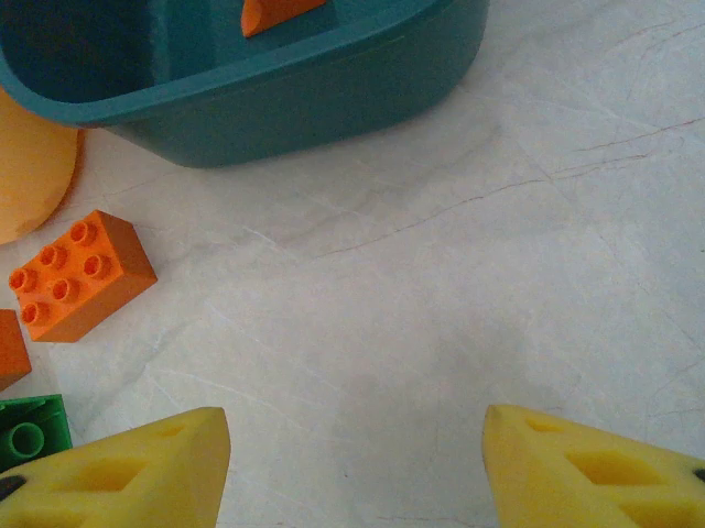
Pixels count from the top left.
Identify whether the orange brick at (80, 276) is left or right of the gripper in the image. Looks like left.
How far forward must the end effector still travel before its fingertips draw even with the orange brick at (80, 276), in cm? The orange brick at (80, 276) is 7.8 centimetres ahead.
